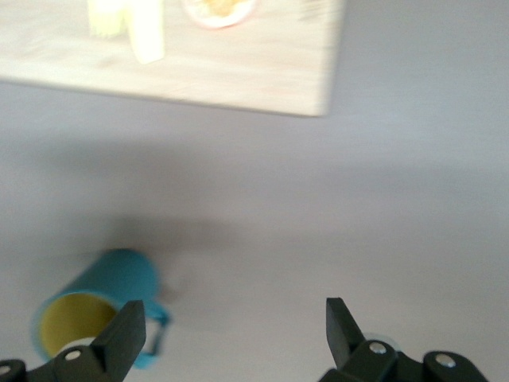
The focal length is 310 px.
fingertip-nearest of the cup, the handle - The cup.
